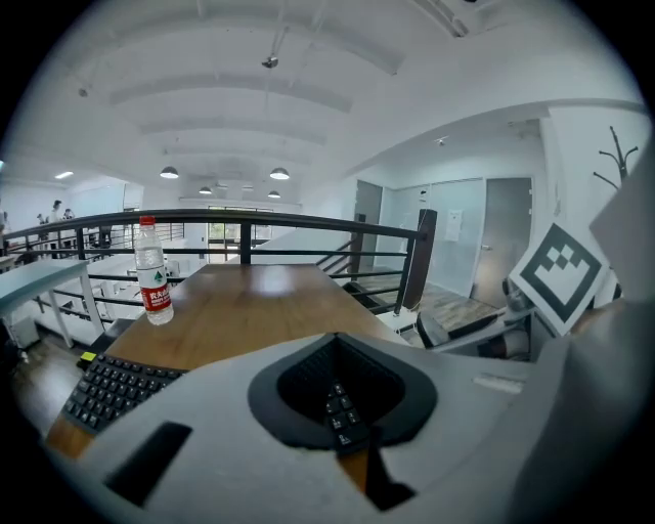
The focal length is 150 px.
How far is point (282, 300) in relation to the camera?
0.432 m

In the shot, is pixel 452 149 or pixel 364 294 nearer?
pixel 364 294

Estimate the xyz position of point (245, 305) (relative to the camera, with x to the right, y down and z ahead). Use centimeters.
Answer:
(-22.8, 12.2, 37.4)

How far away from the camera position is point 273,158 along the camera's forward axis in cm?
426.0

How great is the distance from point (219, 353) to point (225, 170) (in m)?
6.594

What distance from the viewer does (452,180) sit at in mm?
2518

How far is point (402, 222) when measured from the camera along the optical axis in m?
3.818

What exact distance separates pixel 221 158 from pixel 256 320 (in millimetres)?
5938

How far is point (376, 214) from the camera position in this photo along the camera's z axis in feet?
13.081

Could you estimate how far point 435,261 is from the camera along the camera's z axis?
3.056 m

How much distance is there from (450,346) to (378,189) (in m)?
4.421

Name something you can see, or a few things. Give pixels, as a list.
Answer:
- water bottle [154, 285]

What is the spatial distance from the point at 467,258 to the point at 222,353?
360.3 centimetres

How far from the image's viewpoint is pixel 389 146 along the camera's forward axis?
1.819 meters

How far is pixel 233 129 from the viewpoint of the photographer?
2.789 metres

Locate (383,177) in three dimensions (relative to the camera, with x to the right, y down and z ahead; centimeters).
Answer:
(139.2, -218.4, 371.0)

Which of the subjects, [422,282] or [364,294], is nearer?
[364,294]

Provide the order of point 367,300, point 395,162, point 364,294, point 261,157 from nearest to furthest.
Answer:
1. point 364,294
2. point 367,300
3. point 395,162
4. point 261,157
